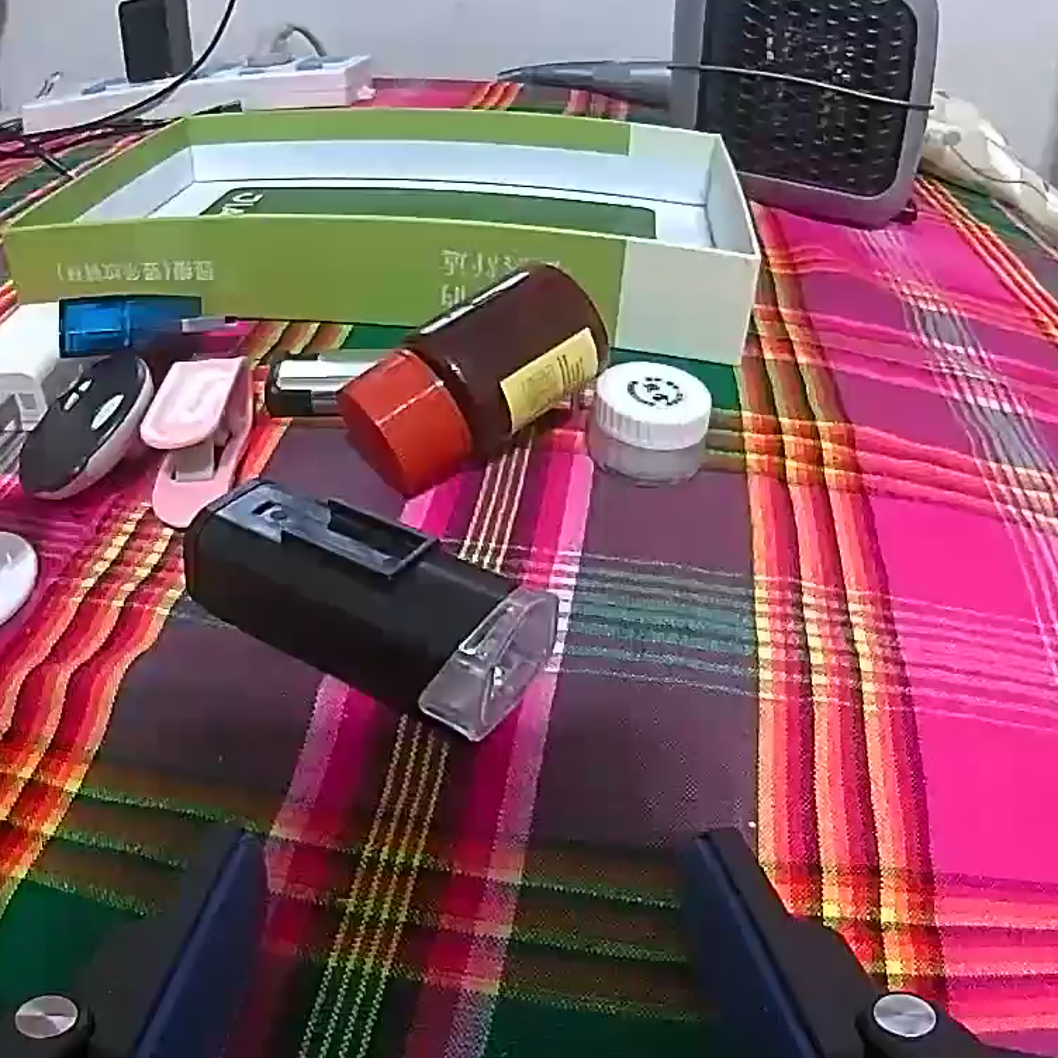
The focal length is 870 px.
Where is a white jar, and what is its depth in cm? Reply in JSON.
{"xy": [647, 417], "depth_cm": 18.0}
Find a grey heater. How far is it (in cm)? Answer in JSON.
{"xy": [802, 79], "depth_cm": 29.1}
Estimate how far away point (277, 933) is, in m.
0.117
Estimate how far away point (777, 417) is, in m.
0.214
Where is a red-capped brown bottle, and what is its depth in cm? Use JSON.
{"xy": [486, 374], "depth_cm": 17.2}
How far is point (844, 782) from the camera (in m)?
0.135
